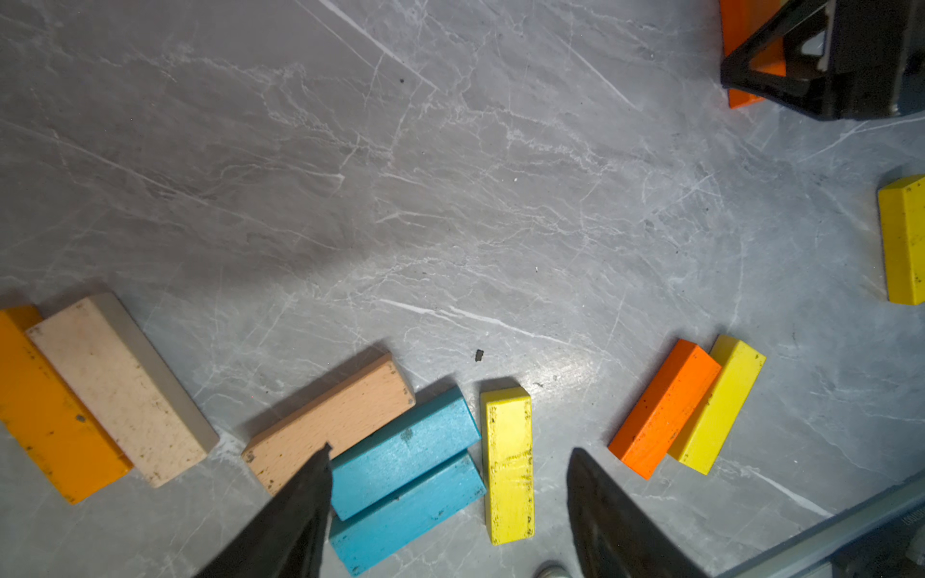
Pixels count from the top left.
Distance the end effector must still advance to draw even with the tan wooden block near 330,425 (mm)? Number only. 61
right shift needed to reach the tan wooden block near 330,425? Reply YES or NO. NO.
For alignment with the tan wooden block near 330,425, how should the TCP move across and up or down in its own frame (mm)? left: 65, down: 54
